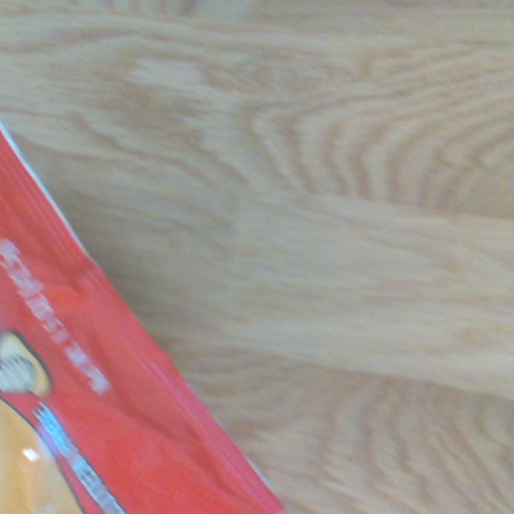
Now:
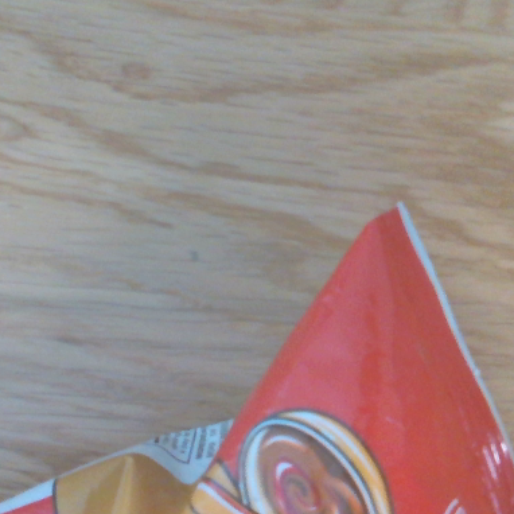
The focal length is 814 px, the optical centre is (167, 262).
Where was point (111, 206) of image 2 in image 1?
out of view
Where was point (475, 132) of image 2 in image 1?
[121, 78]
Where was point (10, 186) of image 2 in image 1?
out of view
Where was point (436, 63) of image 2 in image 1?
[99, 34]
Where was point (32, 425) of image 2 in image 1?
out of view
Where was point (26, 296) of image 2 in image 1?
out of view
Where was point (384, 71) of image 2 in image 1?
[68, 39]
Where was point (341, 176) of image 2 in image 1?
[41, 107]
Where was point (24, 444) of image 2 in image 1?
out of view
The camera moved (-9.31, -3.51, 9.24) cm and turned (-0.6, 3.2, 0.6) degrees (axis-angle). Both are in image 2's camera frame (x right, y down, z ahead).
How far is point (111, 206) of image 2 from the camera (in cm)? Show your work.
Match in image 1: out of view, so can't triangulate
Depth ≈ 17.8 cm
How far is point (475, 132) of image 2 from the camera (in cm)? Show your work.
Match in image 1: (121, 78)
Lens distortion: small
Corrected for the turn = (121, 78) rotated by (0.6, -3.2, -0.6) degrees = (73, 69)
Shift in x = 73 - 475 = -402 px
Pixels from centre = 73 - 167 = -94 px
Depth = (focal length * move right - pixels from centre * move ahead) / shift = (814 * (-9.31) - (-94) * 9.24) / (-402) = (-7578.34 - (-868.56)) / (-402) = -6709.78 / (-402) = 16.7 cm
